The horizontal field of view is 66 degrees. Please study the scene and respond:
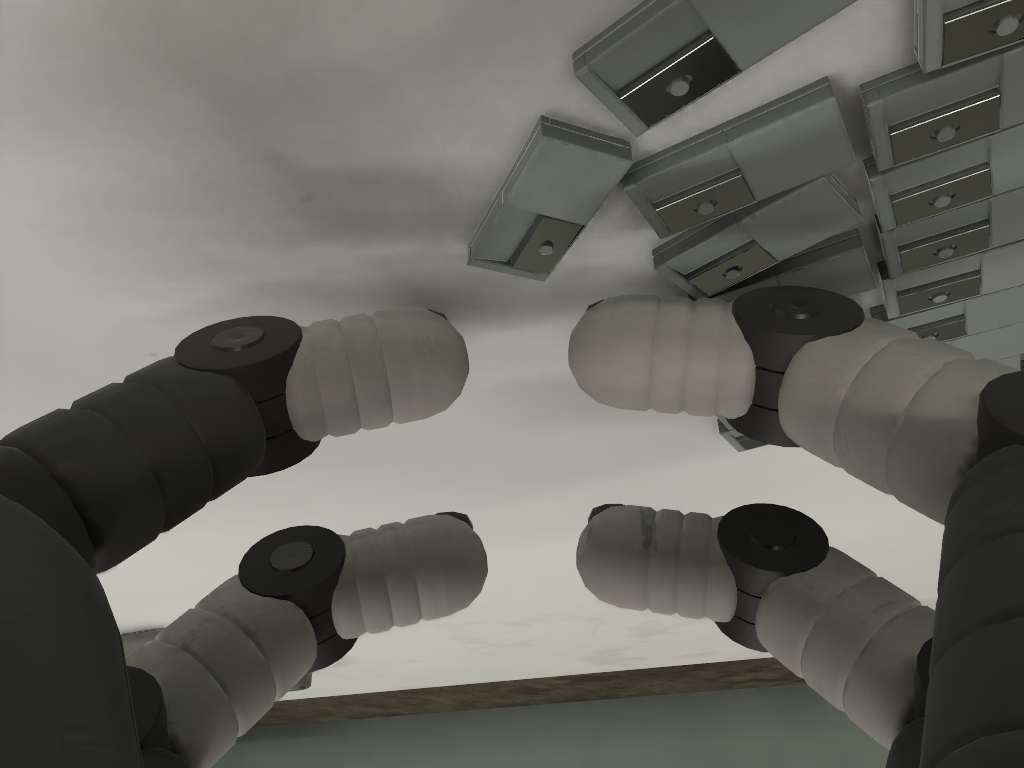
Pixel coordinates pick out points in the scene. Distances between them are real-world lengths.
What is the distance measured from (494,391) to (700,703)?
1.920ft

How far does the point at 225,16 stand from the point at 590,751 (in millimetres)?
692

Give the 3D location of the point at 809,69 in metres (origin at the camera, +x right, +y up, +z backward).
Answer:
(0.038, 0.040, -0.099)

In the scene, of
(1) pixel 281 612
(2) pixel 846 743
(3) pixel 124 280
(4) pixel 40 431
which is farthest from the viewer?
(2) pixel 846 743

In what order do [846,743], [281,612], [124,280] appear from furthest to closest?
[846,743], [124,280], [281,612]

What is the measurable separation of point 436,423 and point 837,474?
0.388ft

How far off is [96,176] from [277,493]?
125 mm

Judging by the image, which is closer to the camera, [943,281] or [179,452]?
[179,452]

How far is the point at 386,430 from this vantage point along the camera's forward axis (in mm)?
187

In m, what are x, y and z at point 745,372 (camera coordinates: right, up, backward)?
(0.029, 0.001, -0.099)

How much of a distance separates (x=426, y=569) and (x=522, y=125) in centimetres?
6.6

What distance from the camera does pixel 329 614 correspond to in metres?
0.118

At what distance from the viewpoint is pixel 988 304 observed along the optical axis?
0.464 feet

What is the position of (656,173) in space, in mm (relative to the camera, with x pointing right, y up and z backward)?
(20, 29, -109)

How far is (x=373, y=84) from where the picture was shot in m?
0.099

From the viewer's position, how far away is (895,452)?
0.275 feet

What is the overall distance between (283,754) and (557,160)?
2.586 ft

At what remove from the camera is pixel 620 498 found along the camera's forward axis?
0.769 feet

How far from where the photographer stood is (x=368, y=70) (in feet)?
0.318

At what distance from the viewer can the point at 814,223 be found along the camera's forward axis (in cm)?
12.0

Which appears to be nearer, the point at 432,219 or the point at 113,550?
the point at 113,550

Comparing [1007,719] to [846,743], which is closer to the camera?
[1007,719]

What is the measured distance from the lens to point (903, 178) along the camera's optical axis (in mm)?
112
